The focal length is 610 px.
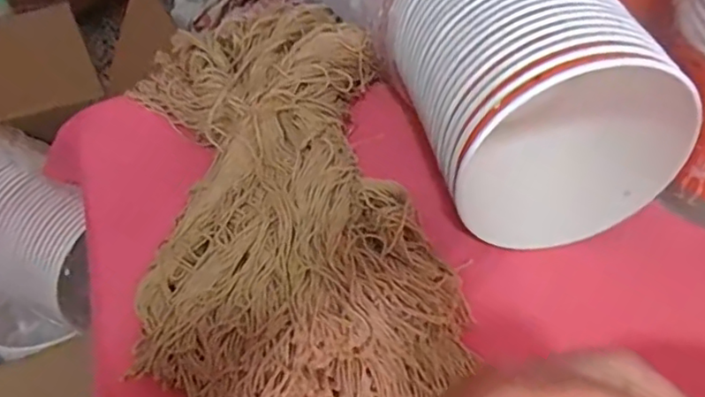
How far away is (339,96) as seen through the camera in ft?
1.702

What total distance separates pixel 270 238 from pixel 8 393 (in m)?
0.553

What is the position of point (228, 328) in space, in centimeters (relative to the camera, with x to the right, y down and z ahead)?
(-7.7, 8.1, 38.1)

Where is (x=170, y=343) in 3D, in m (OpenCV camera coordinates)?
(-0.114, 0.091, 0.383)

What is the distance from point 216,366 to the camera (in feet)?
1.220

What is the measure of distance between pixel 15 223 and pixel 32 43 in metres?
0.504

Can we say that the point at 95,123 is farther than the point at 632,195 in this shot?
Yes

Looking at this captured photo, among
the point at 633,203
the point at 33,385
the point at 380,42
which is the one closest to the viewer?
the point at 633,203

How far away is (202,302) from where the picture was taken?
0.394 m

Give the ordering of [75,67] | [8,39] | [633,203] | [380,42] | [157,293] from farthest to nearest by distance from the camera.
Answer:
[75,67] → [8,39] → [380,42] → [633,203] → [157,293]

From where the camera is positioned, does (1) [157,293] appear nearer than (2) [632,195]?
Yes

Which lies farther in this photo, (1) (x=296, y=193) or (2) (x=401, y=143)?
(2) (x=401, y=143)

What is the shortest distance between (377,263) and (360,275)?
1.8 centimetres

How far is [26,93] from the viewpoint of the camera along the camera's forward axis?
1.171 metres

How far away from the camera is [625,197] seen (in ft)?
1.523

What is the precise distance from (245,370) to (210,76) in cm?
27.1

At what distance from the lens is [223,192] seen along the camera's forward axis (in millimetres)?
442

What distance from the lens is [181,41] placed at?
604 mm

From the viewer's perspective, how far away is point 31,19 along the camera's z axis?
44.40 inches

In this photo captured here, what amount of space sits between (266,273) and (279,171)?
0.083m

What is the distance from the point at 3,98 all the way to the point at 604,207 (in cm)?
107.5

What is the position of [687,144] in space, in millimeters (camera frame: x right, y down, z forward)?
(230, -37, 420)

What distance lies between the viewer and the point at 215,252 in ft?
1.356
